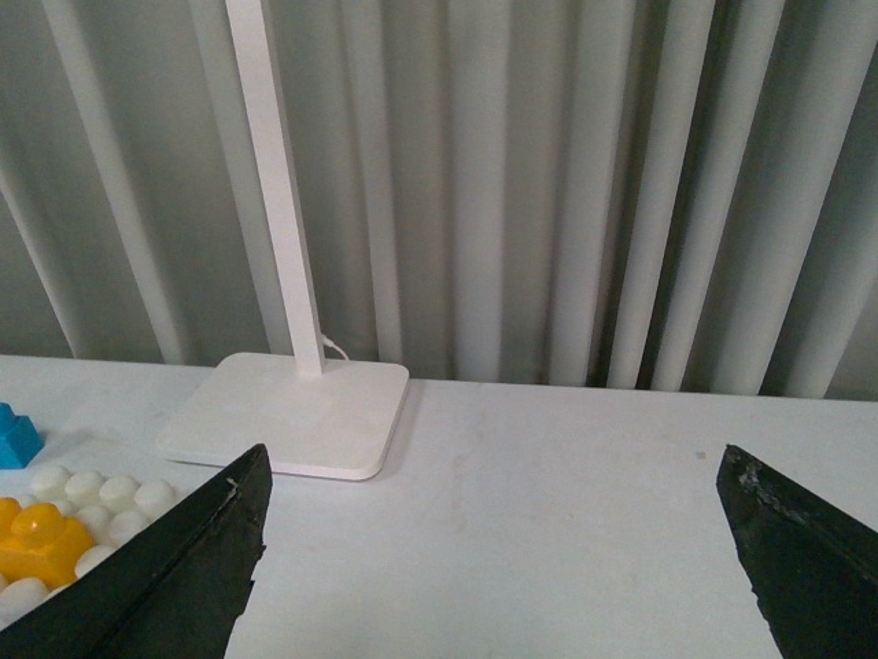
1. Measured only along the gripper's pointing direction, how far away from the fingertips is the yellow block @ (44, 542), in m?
Estimated 0.15 metres.
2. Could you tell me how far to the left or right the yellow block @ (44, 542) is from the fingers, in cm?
Maybe 26 centimetres to the left.
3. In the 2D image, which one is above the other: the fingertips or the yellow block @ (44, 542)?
In the 2D image, the fingertips are above the yellow block @ (44, 542).
